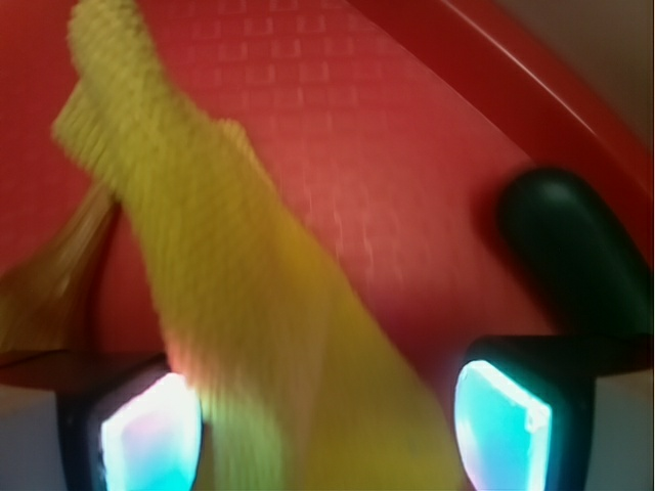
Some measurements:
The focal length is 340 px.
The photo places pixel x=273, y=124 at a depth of 13.7 cm.
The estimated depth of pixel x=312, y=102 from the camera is 13.9 cm.
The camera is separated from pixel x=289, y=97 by 13.9 cm.
